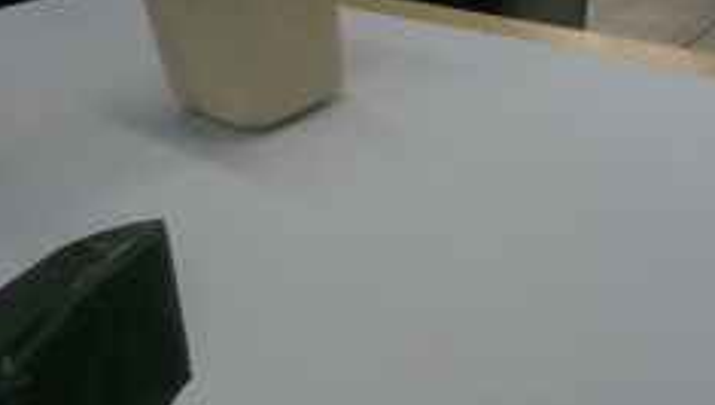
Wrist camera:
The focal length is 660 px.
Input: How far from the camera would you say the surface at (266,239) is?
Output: 29 centimeters
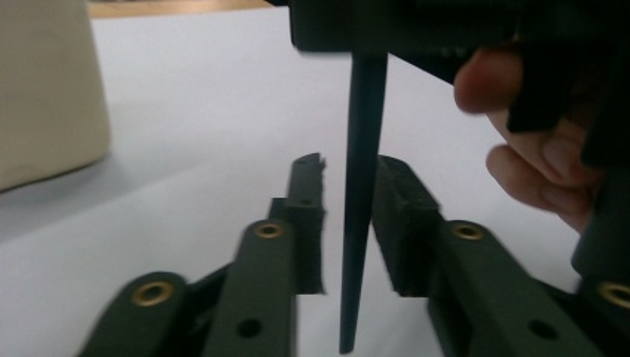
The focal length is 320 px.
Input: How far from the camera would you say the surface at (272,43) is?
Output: 39 centimeters
